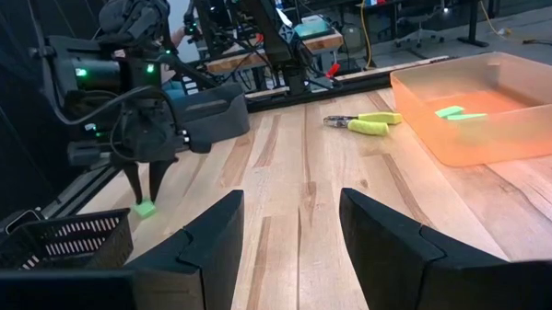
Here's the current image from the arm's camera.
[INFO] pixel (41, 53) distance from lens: 0.32 meters
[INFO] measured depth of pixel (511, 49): 3.51 meters
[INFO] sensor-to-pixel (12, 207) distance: 1.91 meters
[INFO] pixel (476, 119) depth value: 0.34 meters
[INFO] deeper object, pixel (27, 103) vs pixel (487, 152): Pixel (27, 103)
